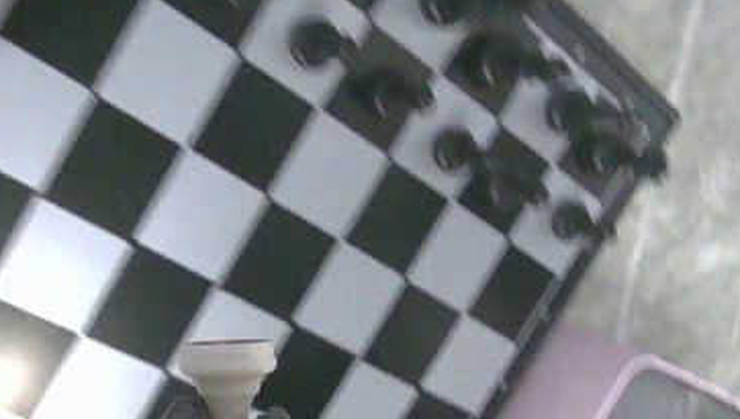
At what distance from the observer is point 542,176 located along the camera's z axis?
0.333m

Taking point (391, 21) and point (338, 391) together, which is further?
point (338, 391)

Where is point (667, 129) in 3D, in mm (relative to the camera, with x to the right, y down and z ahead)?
(114, -30, 362)

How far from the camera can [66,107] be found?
0.792 ft

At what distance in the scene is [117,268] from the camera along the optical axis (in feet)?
0.850

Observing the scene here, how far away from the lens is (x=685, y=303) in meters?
0.416

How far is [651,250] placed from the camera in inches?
15.59

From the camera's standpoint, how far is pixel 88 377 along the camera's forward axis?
0.261 meters

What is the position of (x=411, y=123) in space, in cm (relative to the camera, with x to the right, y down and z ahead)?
(1.3, -2.7, 29.9)

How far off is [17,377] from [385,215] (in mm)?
130

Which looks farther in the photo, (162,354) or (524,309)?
(524,309)

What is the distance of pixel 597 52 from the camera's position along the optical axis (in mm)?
334

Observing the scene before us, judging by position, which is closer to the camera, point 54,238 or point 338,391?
point 54,238

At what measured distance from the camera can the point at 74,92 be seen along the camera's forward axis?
24.2 centimetres

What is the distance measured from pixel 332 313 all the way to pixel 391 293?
0.077 feet

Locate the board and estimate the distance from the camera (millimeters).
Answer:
[23,111], 236 millimeters

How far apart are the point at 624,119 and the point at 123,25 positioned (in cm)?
19.2

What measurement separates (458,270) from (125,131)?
0.436 feet
